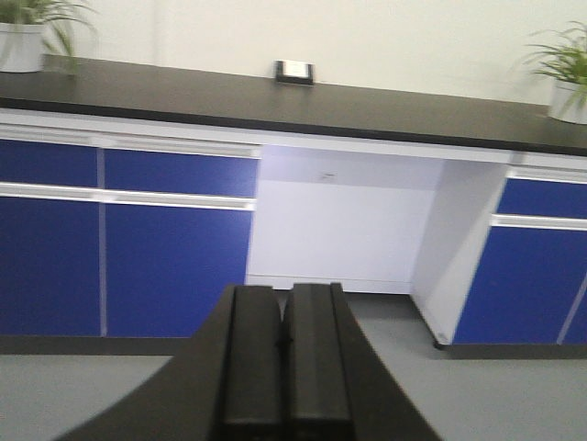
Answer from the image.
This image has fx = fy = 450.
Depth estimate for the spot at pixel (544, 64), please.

1.88 meters

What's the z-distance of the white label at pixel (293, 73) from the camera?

1.73 meters

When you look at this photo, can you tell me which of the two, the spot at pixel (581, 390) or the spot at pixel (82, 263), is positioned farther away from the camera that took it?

the spot at pixel (581, 390)

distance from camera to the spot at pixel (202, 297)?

1.33 meters

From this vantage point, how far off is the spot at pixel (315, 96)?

1.50 meters

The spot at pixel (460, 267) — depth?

1.48 meters

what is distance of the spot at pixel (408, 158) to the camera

1.62 meters

